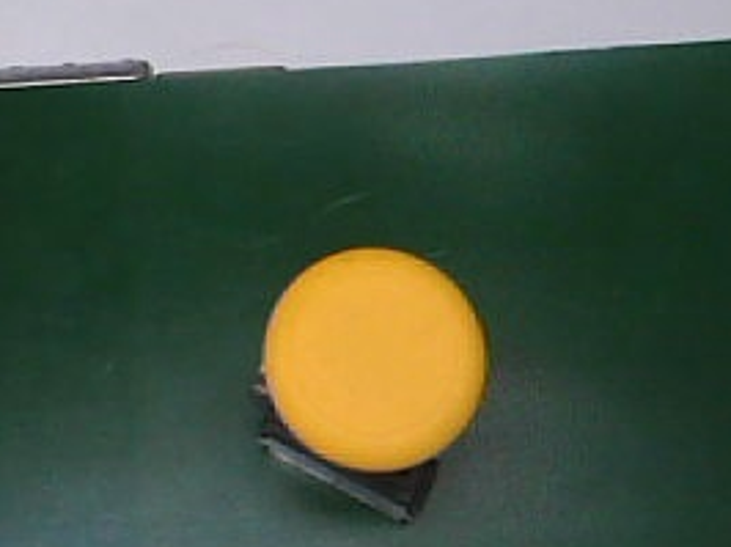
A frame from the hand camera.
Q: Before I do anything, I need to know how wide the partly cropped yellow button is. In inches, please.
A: Approximately 1.5 inches.
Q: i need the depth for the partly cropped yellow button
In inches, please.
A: Approximately 9.2 inches.
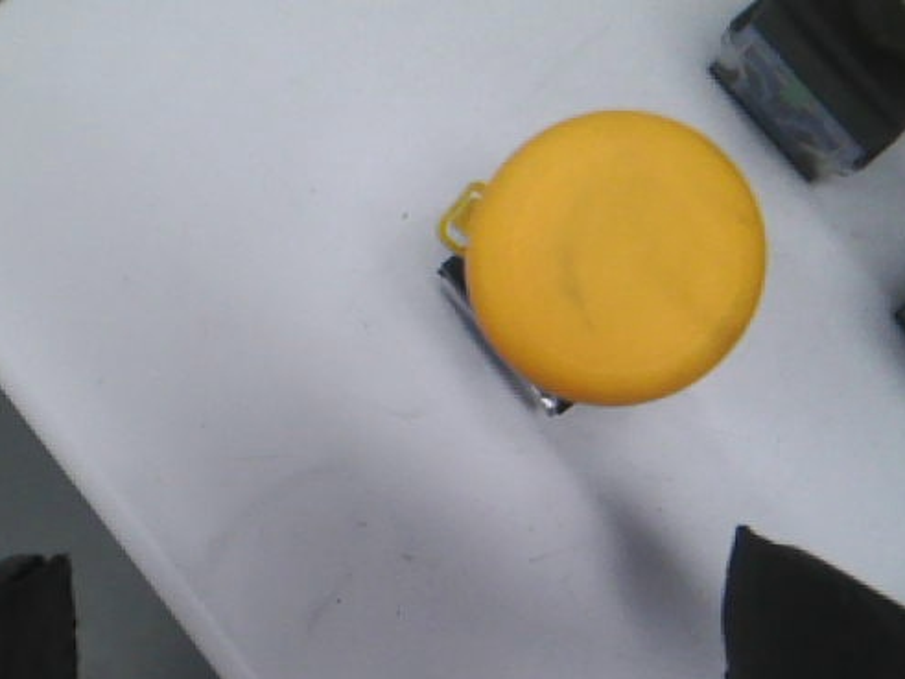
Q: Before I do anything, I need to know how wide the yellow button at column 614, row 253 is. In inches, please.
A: Approximately 1.5 inches.
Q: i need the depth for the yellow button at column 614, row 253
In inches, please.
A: Approximately 4.5 inches.
